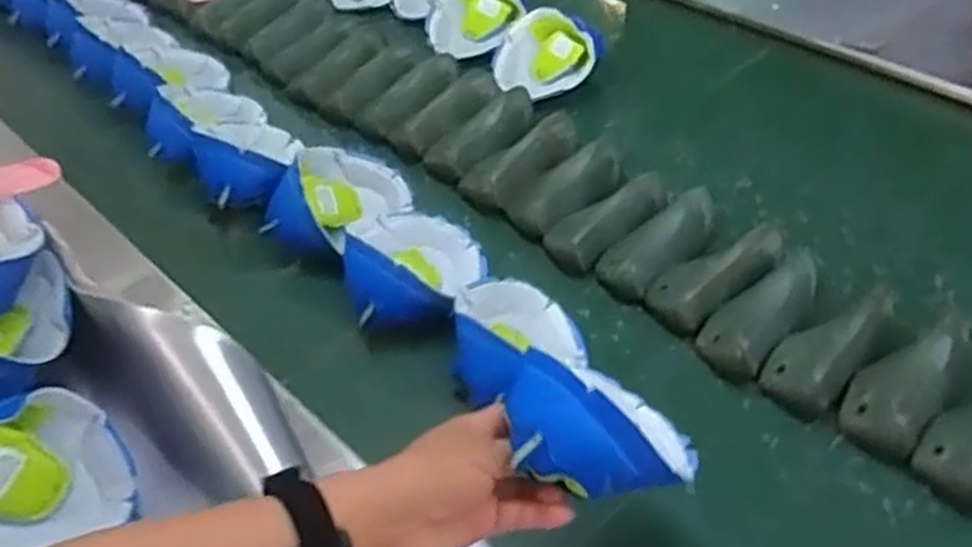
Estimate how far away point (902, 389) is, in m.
0.708
